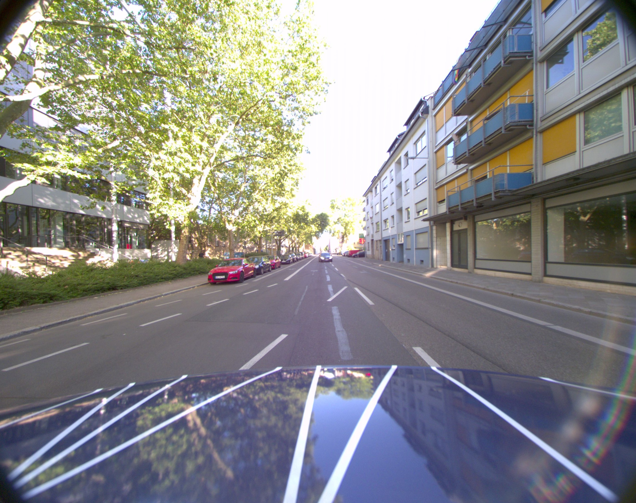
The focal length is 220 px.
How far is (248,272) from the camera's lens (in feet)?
45.0

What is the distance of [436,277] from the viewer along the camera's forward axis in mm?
13171

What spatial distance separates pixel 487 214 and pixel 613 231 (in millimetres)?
7895

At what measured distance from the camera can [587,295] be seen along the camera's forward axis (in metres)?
7.23

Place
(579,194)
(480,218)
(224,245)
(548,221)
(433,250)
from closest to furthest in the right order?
(579,194)
(548,221)
(480,218)
(433,250)
(224,245)

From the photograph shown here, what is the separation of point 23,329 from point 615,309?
48.1ft

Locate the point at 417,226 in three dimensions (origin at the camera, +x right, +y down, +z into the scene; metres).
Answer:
(8.89, -2.48, 20.24)

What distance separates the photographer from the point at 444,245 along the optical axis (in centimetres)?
1684

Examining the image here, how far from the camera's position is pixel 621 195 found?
652 centimetres

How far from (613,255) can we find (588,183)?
1036cm

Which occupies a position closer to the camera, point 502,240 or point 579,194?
point 579,194

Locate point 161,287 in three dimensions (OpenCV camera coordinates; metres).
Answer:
(-8.17, 1.74, 11.56)

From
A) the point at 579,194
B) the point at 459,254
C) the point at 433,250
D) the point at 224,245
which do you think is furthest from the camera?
the point at 224,245

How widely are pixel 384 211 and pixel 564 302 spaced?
26.0 m

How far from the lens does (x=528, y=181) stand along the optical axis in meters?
9.04

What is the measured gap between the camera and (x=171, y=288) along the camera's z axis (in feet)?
37.3

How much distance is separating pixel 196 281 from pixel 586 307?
16827 millimetres

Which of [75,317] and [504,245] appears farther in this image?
[504,245]

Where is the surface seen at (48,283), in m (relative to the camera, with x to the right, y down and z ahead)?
(-10.16, 1.11, 8.39)

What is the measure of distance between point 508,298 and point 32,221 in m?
29.8

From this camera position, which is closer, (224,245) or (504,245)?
(504,245)

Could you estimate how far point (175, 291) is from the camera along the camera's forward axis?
34.6 ft

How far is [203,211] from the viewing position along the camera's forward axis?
38.9m
